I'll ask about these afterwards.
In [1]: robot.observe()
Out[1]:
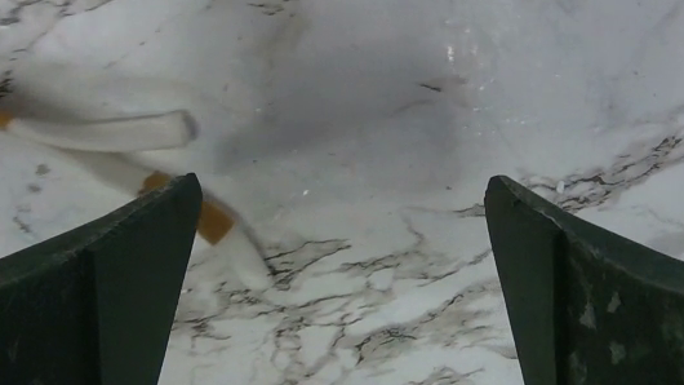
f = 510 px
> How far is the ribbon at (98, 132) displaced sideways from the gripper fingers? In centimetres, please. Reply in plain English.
In the left-right direction, the ribbon at (98, 132) is displaced from the claw by 7.7 cm left.
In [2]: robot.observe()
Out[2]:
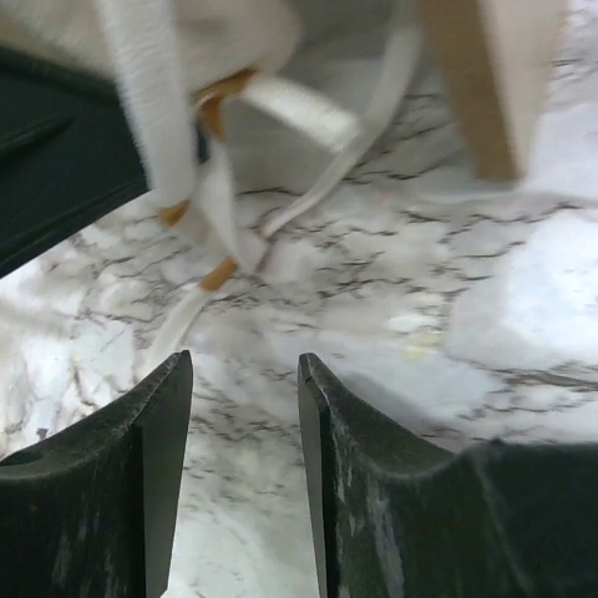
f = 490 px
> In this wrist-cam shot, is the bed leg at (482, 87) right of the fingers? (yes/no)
Yes
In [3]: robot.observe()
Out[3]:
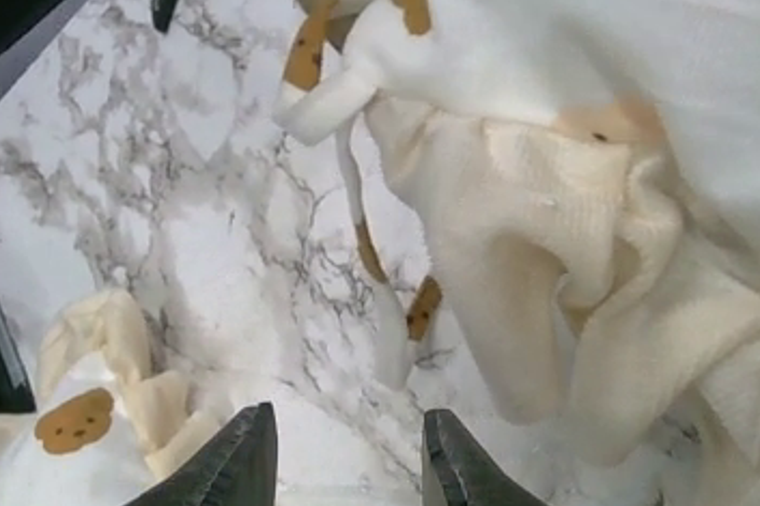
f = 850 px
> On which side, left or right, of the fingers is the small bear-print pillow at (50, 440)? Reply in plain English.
In this image, the small bear-print pillow at (50, 440) sits on the gripper's left.
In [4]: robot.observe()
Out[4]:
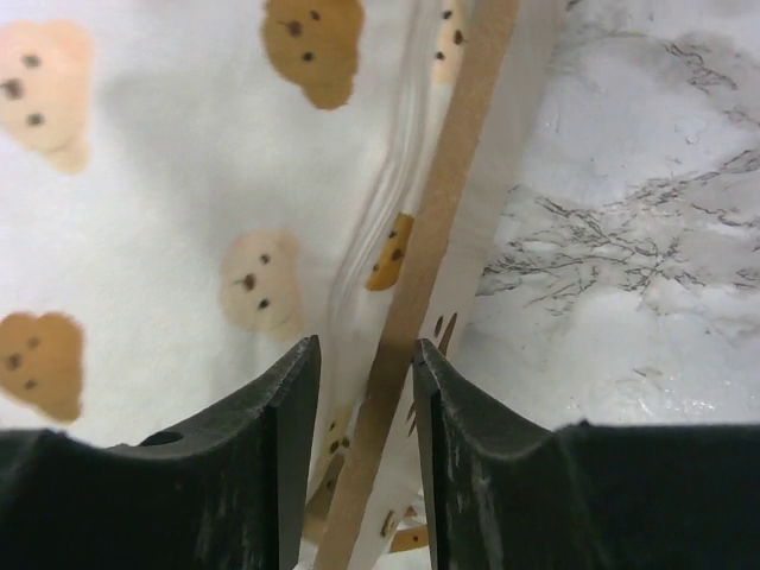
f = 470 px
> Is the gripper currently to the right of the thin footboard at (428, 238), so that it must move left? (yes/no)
No
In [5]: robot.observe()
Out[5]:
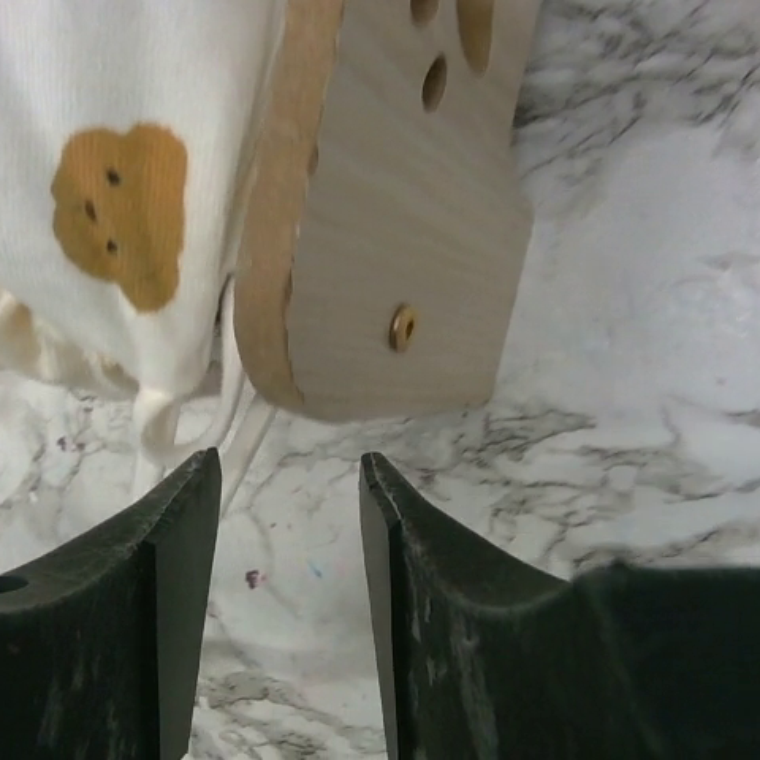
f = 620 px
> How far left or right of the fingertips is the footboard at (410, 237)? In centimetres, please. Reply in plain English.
To line the gripper up with the footboard at (410, 237), it needs to move 2.9 cm right.
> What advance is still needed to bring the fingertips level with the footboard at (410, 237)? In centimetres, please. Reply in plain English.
Along where the gripper points, the separation between its tips and the footboard at (410, 237) is 3.7 cm.
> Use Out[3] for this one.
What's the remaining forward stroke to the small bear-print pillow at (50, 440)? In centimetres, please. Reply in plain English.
The gripper's remaining advance to be level with the small bear-print pillow at (50, 440) is 13.2 cm.
